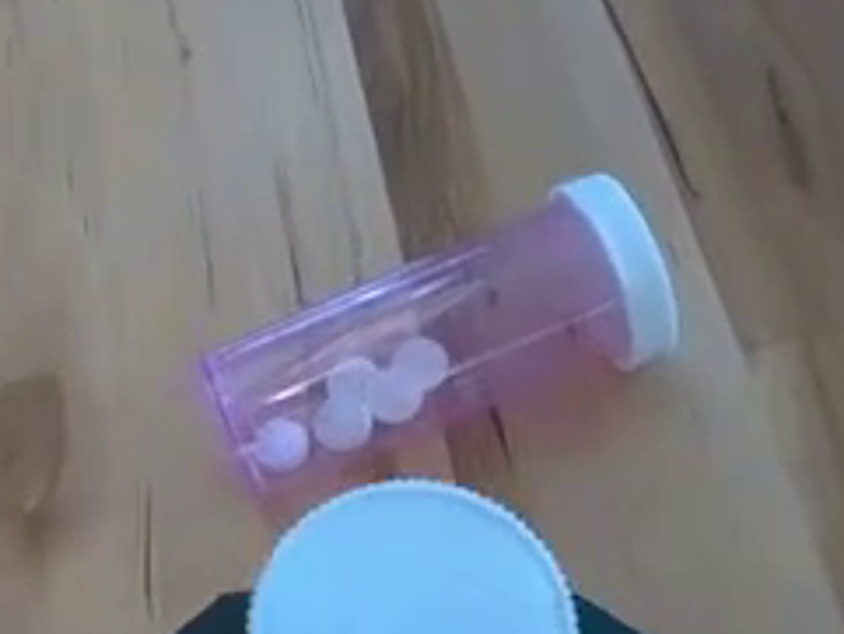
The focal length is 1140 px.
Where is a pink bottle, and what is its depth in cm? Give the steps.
Location: (534, 302)
Endpoints: (230, 445), (656, 249)
Apparent span = √((656 − 230)² + (445 − 249)²) = 469 px
Actual span ≈ 6.5 cm
Distance from the camera = focal length × actual span / apparent span = 1140 × 6.5 / 469 = 15.8 cm
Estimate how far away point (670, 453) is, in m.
0.158
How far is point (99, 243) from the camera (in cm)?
19.6
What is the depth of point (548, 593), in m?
0.088
